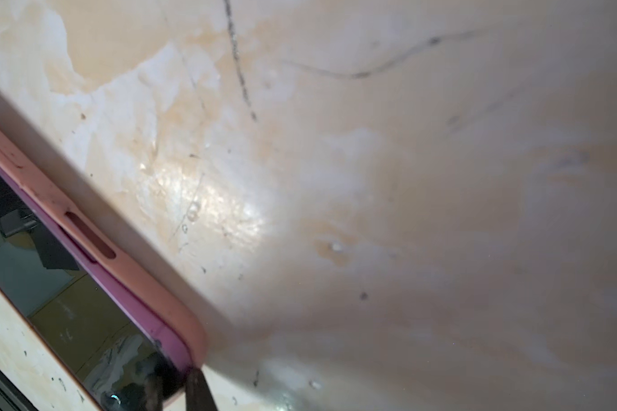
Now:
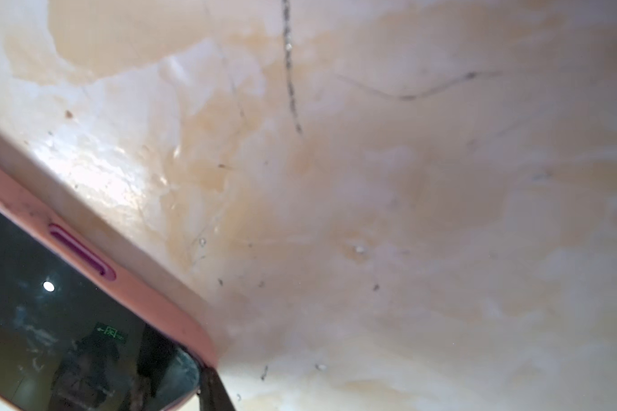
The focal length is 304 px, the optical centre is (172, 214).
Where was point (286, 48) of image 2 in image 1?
[232, 41]
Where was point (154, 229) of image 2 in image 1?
[147, 214]
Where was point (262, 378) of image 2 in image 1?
[254, 383]
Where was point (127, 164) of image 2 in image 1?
[123, 155]
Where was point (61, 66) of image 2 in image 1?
[76, 79]
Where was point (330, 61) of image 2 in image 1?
[273, 48]
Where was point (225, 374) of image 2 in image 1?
[218, 372]
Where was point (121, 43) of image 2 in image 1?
[111, 56]
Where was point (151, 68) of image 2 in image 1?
[133, 73]
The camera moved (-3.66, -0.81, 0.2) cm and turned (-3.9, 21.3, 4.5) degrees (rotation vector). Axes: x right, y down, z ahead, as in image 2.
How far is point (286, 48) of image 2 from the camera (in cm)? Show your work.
Same point in image 1: (232, 41)
Lens distortion: small, but non-square pixels can throw off triangulation
Depth ≈ 6.0 cm
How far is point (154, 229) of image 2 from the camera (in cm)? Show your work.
Same point in image 1: (147, 214)
Lens distortion: small
Without the rotation = (147, 214) rotated by (3.9, -21.3, -4.5) degrees = (23, 199)
Disparity in x = 23 - 154 = -131 px
Pixels from centre = 23 - 172 = -149 px
Depth = (focal length · move right - pixels from centre · move ahead) / disparity = (304 · (-3.66) - (-149) · 0.2) / (-131) = (-1112.64 - (-29.8)) / (-131) = -1082.84 / (-131) = 8.3 cm
